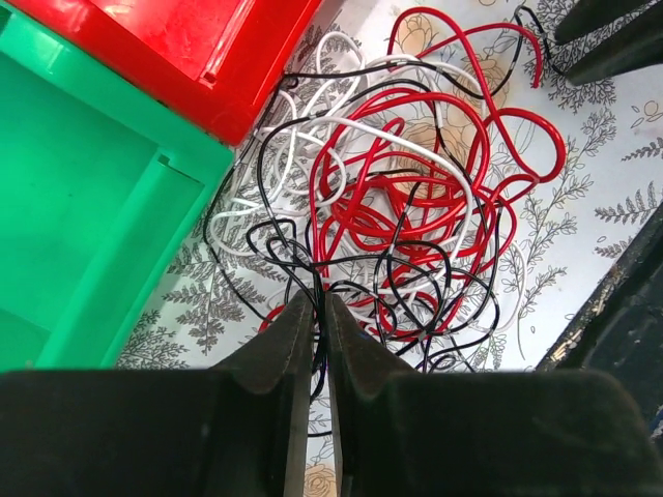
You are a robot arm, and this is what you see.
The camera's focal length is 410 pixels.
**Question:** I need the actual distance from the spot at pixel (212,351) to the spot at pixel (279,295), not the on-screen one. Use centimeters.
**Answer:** About 4 cm apart.

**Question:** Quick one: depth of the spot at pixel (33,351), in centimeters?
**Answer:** Somewhere near 16 cm.

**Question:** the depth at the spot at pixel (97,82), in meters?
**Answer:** It's about 0.10 m away.

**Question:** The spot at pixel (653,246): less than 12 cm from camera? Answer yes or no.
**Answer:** No.

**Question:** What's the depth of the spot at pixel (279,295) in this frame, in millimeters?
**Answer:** 191 mm from the camera.

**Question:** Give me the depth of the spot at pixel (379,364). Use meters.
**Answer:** 0.08 m from the camera.

